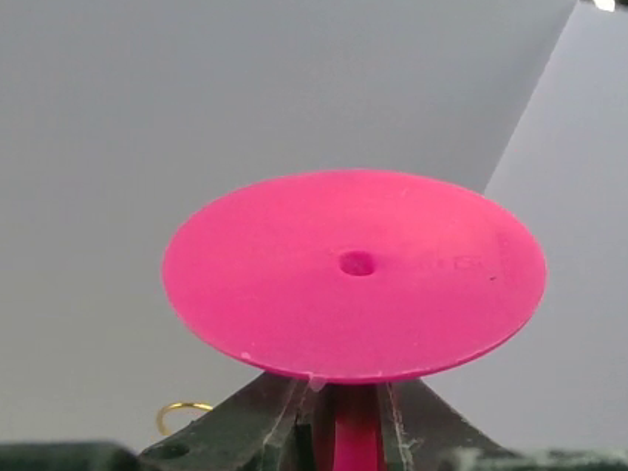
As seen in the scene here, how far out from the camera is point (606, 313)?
78.9 centimetres

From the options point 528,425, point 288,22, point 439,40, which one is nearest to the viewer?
point 288,22

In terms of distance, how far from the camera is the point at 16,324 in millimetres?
603

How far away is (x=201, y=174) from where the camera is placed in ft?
2.14

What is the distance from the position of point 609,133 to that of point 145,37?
2.181 feet

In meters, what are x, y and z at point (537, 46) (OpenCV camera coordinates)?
(0.350, -0.297, 0.895)

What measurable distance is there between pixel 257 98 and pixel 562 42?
0.57m

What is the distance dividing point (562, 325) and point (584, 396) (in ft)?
0.36

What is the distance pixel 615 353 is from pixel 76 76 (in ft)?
2.42

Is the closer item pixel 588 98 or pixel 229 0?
pixel 229 0

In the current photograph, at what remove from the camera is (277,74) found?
0.65 metres

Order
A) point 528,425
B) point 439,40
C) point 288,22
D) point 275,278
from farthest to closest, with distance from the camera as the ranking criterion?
point 528,425
point 439,40
point 288,22
point 275,278

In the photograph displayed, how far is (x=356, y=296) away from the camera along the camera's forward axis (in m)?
0.10

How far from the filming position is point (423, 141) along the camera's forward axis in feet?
2.74

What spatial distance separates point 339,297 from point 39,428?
676mm

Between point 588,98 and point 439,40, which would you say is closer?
point 439,40

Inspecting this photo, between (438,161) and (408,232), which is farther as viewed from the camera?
(438,161)

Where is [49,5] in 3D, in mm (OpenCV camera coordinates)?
(-214, -187, 507)

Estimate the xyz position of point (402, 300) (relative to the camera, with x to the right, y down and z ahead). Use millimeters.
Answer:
(16, 12, 102)

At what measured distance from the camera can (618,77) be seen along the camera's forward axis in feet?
2.80

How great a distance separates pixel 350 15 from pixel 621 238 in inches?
19.30

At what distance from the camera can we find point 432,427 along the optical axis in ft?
0.26

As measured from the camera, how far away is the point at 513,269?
108 millimetres
